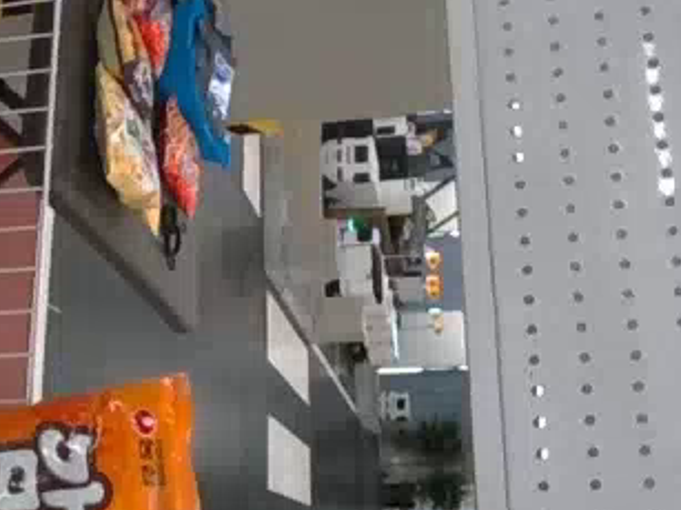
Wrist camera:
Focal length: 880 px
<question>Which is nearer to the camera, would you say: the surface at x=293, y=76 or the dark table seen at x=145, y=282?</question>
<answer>the dark table seen at x=145, y=282</answer>
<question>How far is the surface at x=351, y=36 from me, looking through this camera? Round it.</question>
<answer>2.3 metres</answer>
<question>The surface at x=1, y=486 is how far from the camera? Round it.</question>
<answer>0.4 metres</answer>
